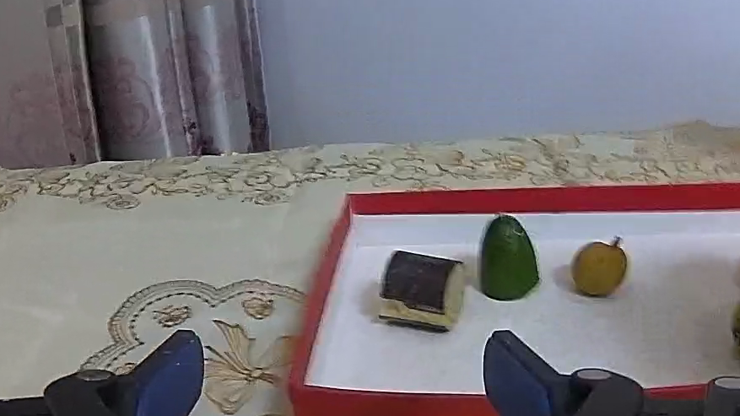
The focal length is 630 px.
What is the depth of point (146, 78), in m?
0.849
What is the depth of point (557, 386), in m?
0.104
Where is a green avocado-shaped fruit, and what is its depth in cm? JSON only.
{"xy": [507, 260], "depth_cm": 31.5}
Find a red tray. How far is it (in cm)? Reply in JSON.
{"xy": [348, 408], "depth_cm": 22.1}
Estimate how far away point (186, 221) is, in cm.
44.2
